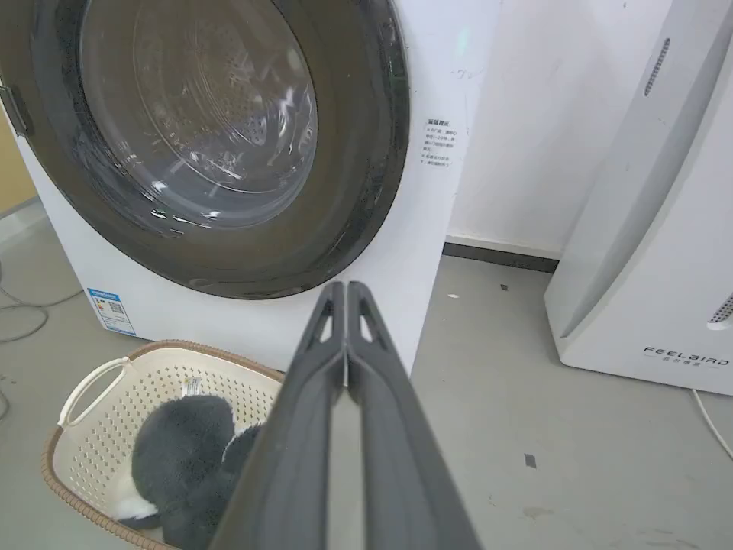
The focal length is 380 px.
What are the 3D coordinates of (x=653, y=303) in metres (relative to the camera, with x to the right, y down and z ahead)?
(0.467, 0.047, 0.637)

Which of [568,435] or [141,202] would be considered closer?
[141,202]

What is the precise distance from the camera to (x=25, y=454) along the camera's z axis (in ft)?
1.78

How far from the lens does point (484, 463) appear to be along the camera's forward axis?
0.62 meters

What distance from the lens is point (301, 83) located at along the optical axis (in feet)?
1.32

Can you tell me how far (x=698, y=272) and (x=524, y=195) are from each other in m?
0.40

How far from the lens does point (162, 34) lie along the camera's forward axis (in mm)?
406

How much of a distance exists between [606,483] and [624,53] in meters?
0.77

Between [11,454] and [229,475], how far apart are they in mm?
397

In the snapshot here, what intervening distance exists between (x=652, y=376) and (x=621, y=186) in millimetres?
381

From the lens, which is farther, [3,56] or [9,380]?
[9,380]

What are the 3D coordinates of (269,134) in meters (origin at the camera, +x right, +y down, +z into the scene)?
(-0.120, -0.175, 0.458)

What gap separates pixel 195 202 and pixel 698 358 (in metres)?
0.89

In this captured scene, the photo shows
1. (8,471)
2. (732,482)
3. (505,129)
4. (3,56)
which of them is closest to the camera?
(3,56)

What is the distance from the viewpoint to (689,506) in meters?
0.59

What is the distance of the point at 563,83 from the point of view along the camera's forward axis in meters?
0.77

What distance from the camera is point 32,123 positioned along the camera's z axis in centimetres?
42.4

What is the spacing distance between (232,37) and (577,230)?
0.71m

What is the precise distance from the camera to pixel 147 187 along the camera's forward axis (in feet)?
1.65

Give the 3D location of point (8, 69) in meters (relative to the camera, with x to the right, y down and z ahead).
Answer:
(-0.410, -0.236, 0.385)

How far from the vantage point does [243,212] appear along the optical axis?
0.50 metres

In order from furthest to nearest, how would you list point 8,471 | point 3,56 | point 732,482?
point 732,482 → point 8,471 → point 3,56

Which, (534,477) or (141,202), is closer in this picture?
(141,202)
